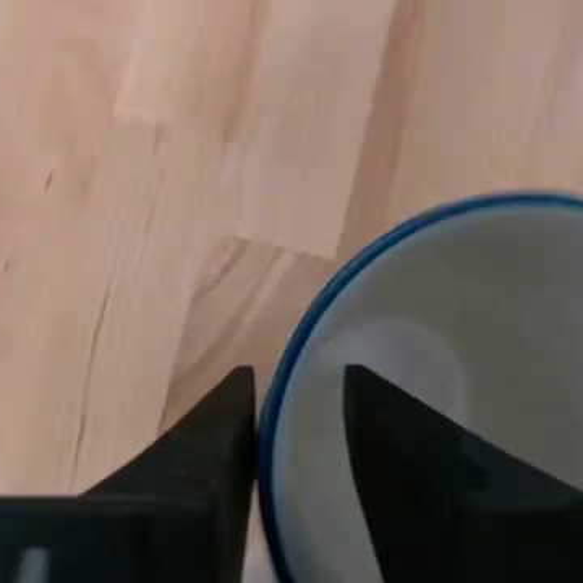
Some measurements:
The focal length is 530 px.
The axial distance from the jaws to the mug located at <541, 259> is 0.9 centimetres.
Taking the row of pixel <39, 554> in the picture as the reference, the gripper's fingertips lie above it.
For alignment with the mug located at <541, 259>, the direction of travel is right.
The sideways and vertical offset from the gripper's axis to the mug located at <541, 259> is 4.9 centimetres right and 2.4 centimetres up.
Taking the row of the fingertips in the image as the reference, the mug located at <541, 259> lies above it.
